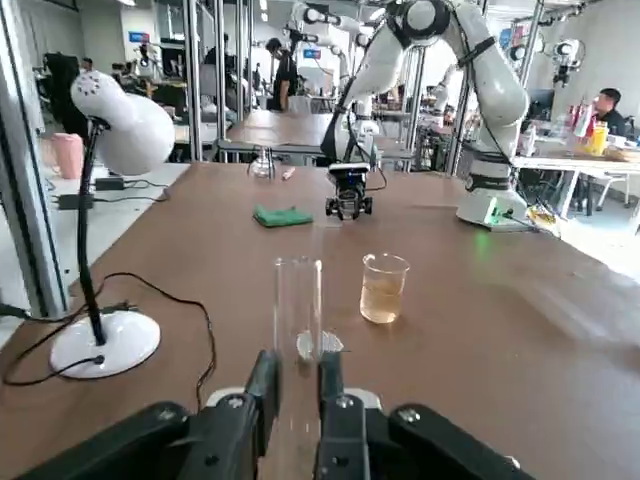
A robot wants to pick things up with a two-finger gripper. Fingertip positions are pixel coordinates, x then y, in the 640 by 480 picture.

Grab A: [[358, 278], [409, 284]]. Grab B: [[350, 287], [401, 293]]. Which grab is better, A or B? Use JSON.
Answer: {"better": "A", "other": "slips"}

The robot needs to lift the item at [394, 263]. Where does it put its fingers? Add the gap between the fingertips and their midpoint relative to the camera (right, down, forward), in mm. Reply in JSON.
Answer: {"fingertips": [[357, 274], [410, 282]], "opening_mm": 90, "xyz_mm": [105, 56, 658]}

